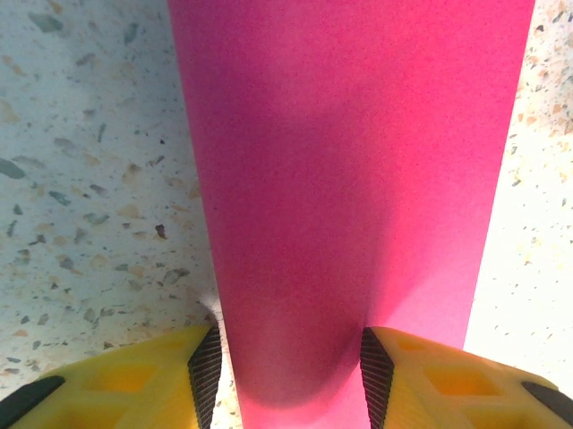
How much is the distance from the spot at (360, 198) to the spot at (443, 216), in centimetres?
It comes to 2.9 centimetres.
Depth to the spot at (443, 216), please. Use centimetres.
Estimated at 9.9 centimetres.
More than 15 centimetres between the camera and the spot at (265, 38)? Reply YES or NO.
NO
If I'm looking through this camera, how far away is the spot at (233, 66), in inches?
2.6 inches.
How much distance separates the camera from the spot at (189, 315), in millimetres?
88 millimetres or so.
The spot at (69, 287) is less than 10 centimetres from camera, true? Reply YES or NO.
YES
